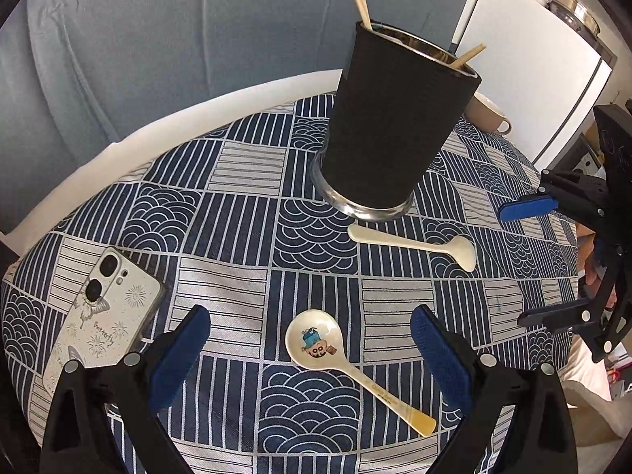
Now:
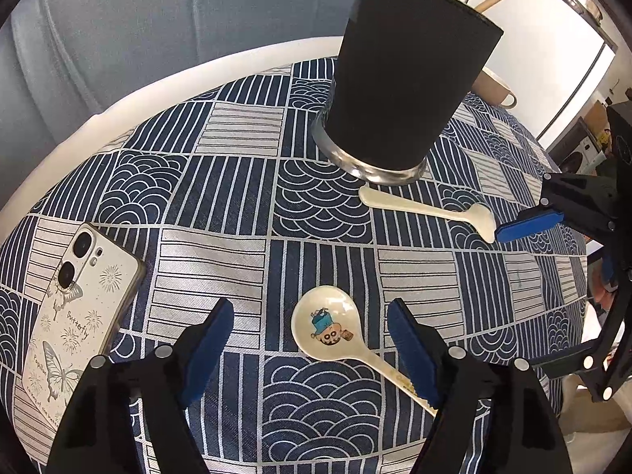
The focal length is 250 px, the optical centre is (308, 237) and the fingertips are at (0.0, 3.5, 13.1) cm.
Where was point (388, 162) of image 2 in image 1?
[375, 202]
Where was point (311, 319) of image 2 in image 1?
[302, 336]
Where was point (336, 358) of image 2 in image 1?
[322, 368]
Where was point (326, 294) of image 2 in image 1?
[315, 316]
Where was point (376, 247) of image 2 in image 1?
[360, 277]
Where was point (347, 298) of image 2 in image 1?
[332, 320]
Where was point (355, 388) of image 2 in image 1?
[337, 394]
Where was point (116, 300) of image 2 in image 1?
[141, 314]
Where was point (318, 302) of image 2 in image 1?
[308, 323]
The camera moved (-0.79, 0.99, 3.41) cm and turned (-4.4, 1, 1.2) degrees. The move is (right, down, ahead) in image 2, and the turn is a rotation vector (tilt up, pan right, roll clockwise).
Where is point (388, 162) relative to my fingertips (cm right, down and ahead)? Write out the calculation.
Match in image 1: (375, 202)
Lens distortion: too large to triangulate
Depth: about 19.2 cm
Right of the camera: about 6.5 cm
Down from the camera: about -6.1 cm
Offset = (right, down, depth) - fingertips = (6.5, -6.1, 19.2) - (0.0, 3.5, 13.1) = (6.5, -9.6, 6.1) cm
Would closing now pinch that exact spot? no
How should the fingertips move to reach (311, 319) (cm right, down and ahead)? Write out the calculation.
Match in image 1: (302, 336)
Lens distortion: too large to triangulate
Depth: about 13.9 cm
Right of the camera: about 0.2 cm
Down from the camera: about 4.8 cm
Offset = (right, down, depth) - fingertips = (0.2, 4.8, 13.9) - (0.0, 3.5, 13.1) = (0.2, 1.3, 0.8) cm
Would closing now pinch that exact spot? maybe
